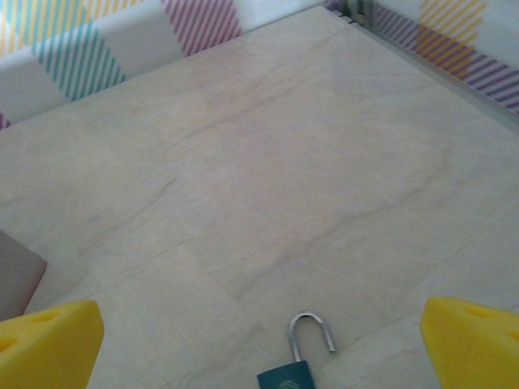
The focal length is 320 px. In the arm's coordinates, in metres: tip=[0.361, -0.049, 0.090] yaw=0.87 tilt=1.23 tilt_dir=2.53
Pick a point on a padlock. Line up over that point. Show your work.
Padlock: pixel (293, 369)
Spot straight below the gripper: (298, 378)
Error right in the image ≈ -0.001 m
Error up in the image ≈ 0.004 m
Image right, in the arm's axes = (cos(yaw), sin(yaw)) = (cos(0.87), sin(0.87)) = (0.645, 0.764)
Image up, in the arm's axes = (-sin(yaw), cos(yaw)) = (-0.764, 0.645)
Move = error right × image right + error up × image up = -0.001 × (0.645, 0.764) + 0.004 × (-0.764, 0.645) = (-0.004, 0.002) m
Goal = tip + move = (0.361, -0.049) + (-0.004, 0.002) = (0.357, -0.047) m
Distance to move = √((-0.004)² + 0.002²) = 0.004 m
Lined up to begin with (within 0.02 m)? 0.004 < 0.02, so yes
